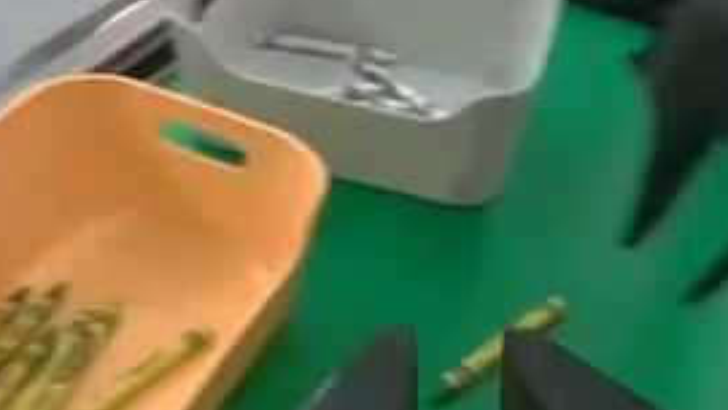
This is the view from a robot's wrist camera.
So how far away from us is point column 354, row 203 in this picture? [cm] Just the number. 47.3
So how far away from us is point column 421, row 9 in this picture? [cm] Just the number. 54.6
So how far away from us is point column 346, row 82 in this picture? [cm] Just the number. 54.7
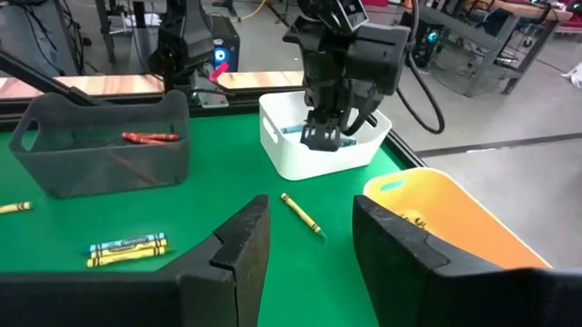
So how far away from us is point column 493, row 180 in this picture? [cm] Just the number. 198.7
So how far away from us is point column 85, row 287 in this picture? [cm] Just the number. 3.3
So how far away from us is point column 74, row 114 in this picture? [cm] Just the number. 43.2
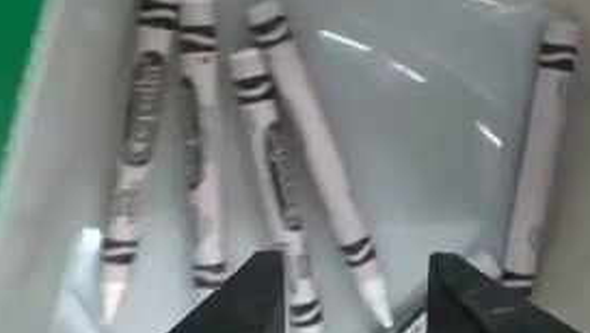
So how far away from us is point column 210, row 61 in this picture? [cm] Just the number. 17.9
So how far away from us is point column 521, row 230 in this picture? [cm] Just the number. 18.9
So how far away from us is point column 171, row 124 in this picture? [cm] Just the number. 18.3
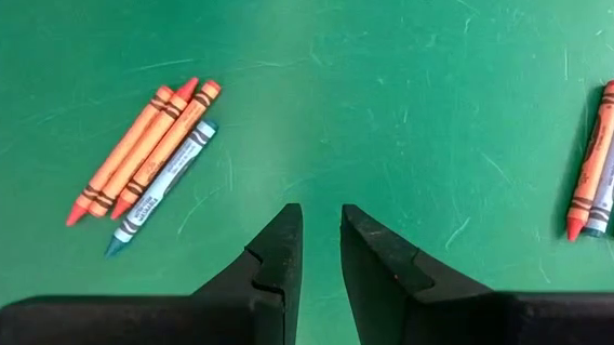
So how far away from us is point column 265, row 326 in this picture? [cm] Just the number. 3.6
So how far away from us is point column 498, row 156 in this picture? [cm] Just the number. 19.7
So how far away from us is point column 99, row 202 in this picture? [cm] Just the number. 18.3
